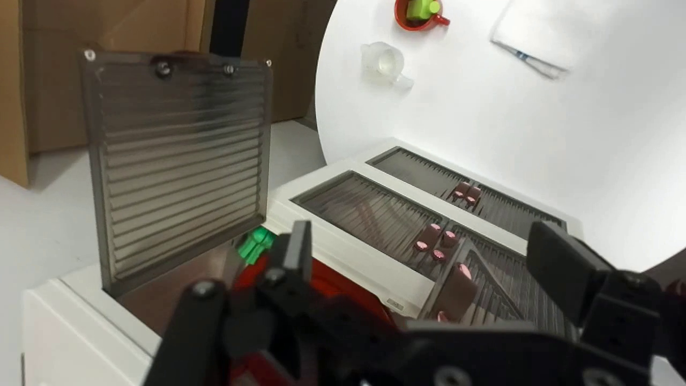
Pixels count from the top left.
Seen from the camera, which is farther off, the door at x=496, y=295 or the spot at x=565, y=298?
the door at x=496, y=295
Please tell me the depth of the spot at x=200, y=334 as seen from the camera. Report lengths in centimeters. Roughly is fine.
~9 centimeters
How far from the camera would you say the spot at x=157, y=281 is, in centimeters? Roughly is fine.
~36 centimeters
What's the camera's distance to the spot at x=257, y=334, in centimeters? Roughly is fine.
~11 centimeters
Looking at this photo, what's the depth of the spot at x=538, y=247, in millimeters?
~153 millimeters
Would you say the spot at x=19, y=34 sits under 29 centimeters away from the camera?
no
